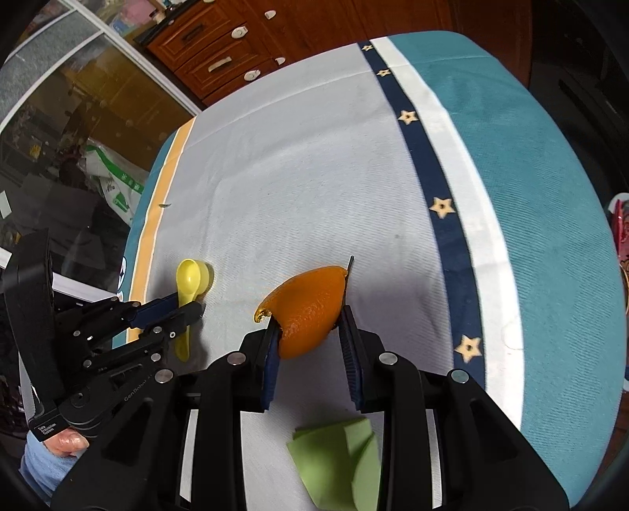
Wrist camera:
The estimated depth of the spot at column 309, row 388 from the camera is 5 in.
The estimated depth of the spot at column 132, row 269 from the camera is 11 in.
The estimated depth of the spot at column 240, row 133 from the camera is 10 in.
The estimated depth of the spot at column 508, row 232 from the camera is 4 in.
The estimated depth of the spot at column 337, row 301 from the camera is 4 in.
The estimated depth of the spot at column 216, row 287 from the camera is 8 in.
